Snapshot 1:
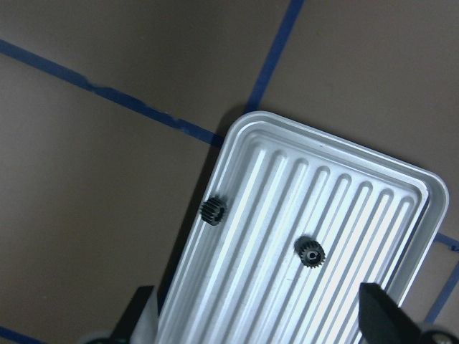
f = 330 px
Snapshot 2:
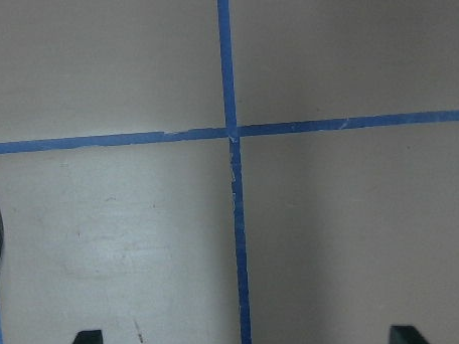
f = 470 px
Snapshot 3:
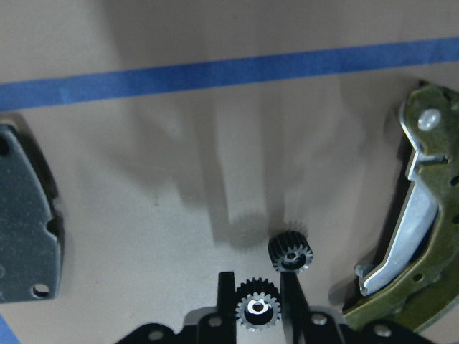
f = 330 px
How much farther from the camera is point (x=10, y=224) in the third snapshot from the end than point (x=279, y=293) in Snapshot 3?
13.7 centimeters
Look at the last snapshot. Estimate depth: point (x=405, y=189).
Approx. 17.3 centimeters
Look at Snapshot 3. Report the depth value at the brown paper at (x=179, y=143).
Approx. 13.8 centimeters
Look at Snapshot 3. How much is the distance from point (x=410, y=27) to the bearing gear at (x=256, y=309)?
Approx. 13.8 centimeters
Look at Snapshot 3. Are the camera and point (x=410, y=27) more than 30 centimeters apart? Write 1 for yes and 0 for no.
0
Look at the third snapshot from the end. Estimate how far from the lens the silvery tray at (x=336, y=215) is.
Approx. 29.7 centimeters
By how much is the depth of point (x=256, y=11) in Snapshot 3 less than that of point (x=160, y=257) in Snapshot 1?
18.5 centimeters
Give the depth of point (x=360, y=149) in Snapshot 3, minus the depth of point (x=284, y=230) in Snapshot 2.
-29.1 centimeters
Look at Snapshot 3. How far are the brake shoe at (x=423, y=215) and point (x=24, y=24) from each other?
Approx. 18.6 centimeters
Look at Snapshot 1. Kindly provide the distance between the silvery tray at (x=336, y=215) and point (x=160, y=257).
Approx. 16.2 centimeters
